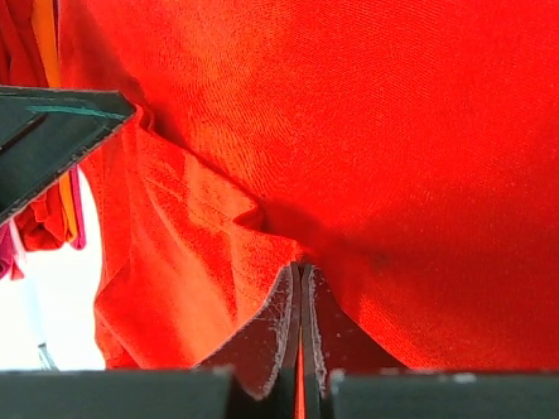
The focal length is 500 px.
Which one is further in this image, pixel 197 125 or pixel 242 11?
pixel 197 125

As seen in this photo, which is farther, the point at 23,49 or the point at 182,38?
the point at 23,49

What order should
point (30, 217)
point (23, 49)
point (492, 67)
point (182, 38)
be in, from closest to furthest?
point (492, 67) < point (182, 38) < point (23, 49) < point (30, 217)

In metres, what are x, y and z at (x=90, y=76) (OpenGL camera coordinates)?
(-0.101, 0.072, -0.270)

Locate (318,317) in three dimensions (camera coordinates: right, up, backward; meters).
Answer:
(0.008, -0.022, -0.101)

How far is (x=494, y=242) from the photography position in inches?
4.33

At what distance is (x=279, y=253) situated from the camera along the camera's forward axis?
0.542 feet

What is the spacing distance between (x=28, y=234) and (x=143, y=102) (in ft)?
0.623

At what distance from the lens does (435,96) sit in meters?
0.113

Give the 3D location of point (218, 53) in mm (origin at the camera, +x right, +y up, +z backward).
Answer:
(-22, 56, -179)

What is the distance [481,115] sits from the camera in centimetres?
10.4

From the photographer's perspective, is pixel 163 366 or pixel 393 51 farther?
pixel 163 366

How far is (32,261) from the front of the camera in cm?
38.8

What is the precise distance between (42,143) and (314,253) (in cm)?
13.7

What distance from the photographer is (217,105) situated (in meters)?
0.189

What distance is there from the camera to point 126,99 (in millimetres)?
231

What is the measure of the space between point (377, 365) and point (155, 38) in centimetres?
17.5

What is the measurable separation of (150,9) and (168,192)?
77 mm

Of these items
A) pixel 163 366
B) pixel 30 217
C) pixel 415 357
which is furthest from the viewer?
pixel 30 217

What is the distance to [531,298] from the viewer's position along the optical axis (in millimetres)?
106

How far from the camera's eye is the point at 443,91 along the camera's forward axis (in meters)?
0.111

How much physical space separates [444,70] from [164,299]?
0.199 m

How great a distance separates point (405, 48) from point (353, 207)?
48 mm
